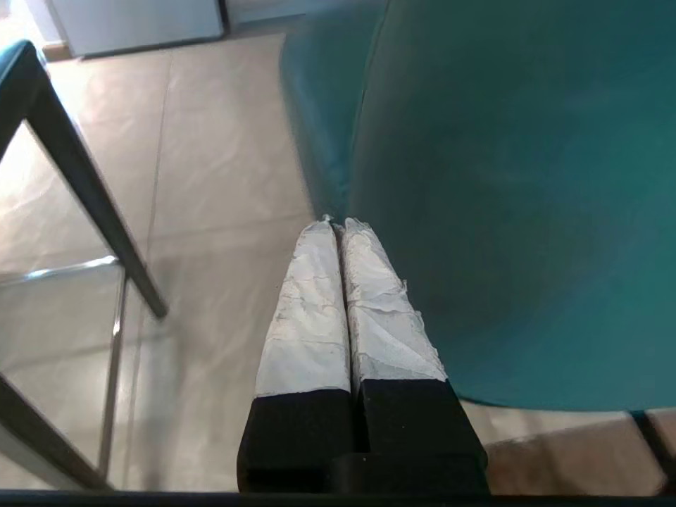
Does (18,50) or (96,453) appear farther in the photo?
(96,453)

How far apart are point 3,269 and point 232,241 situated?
1.919 ft

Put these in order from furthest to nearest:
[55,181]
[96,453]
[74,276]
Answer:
[55,181], [74,276], [96,453]

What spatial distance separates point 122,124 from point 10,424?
1.381m

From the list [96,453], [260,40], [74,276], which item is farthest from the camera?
[260,40]

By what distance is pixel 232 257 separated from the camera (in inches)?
43.12

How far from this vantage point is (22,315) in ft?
3.173

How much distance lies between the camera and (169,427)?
0.805 m

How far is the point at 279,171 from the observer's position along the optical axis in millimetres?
1328

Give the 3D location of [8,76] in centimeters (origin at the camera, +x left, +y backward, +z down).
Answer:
(36.2, -46.8, -19.5)

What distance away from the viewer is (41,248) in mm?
1123

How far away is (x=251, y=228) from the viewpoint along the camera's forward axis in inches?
45.90

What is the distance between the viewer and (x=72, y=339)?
0.929 meters

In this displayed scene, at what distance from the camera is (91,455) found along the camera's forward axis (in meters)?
0.766

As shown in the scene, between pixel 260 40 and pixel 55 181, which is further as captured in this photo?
pixel 260 40

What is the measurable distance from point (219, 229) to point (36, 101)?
644mm

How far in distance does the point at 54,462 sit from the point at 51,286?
719 mm

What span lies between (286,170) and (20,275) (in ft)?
2.470

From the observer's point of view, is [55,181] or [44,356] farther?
[55,181]

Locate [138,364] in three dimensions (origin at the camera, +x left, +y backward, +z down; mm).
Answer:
(406, -890, 226)

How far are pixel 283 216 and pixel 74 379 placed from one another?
0.615 metres

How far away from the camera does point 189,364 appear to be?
892 mm

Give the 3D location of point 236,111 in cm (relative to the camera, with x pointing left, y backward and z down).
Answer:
(35.5, -156.5, -49.2)
